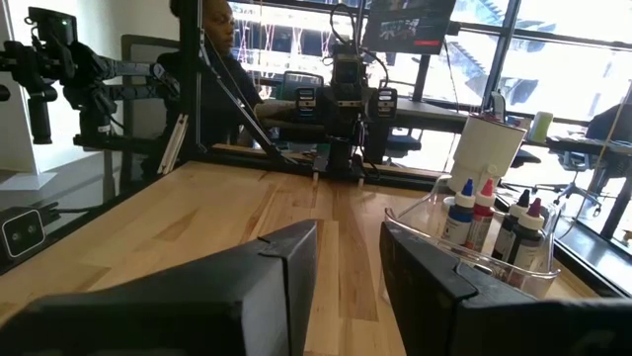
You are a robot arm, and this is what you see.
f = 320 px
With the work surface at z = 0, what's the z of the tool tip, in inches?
I'd estimate 7.9 in.
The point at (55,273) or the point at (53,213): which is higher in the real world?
It's the point at (53,213).
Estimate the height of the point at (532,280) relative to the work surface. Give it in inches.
It's 1.0 in up.
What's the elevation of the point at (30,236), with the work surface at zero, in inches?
Its height is 1.1 in.
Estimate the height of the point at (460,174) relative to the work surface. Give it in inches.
It's 3.0 in up.
